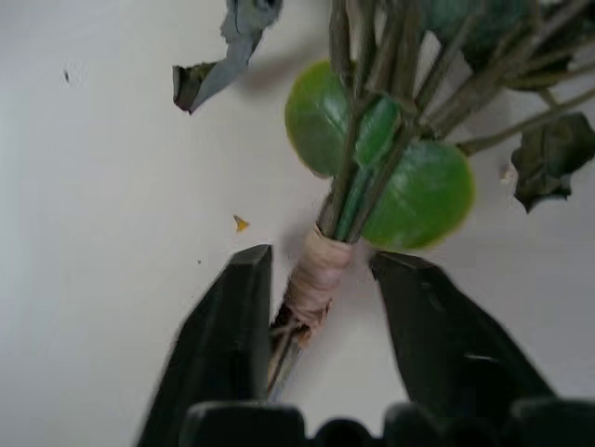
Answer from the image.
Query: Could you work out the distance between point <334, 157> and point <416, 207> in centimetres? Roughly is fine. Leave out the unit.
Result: 2
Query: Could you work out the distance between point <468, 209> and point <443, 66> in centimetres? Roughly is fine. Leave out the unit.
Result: 3
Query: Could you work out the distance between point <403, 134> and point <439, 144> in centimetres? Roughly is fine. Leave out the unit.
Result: 1
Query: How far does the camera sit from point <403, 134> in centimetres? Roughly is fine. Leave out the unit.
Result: 8
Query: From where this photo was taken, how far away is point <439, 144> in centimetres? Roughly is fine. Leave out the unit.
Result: 8
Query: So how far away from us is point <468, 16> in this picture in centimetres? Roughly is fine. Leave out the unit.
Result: 7
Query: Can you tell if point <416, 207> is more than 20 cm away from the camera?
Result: No
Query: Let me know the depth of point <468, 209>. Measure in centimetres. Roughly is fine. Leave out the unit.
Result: 9
